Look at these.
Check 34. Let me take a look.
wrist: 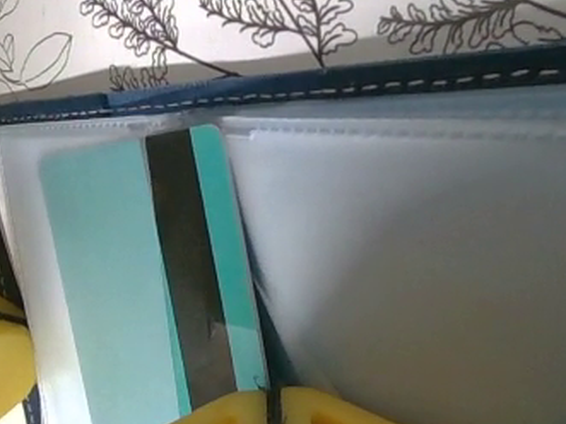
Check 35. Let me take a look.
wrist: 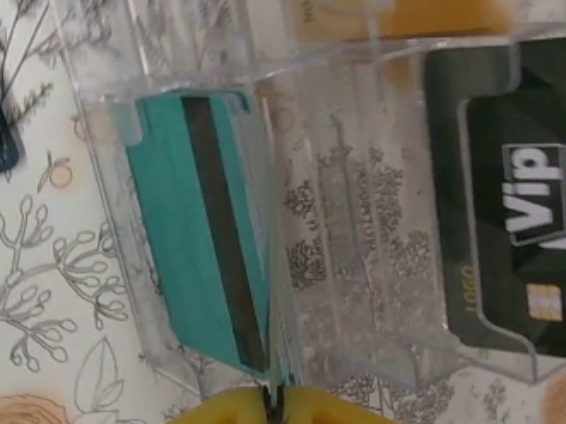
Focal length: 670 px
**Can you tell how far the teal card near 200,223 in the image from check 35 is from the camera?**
About 19.2 cm.

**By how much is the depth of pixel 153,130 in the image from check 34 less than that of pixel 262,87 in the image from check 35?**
13.4 cm.

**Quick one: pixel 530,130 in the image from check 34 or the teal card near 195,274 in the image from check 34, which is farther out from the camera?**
The teal card near 195,274 in the image from check 34.

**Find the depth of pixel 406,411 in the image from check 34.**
About 8.3 cm.

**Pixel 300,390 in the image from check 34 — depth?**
About 9.0 cm.

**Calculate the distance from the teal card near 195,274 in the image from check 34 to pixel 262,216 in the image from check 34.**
About 1.6 cm.

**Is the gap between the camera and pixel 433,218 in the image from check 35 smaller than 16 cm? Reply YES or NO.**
NO.

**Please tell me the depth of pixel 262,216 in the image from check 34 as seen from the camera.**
About 9.1 cm.

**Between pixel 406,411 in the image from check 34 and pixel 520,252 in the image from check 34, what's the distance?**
About 2.7 cm.

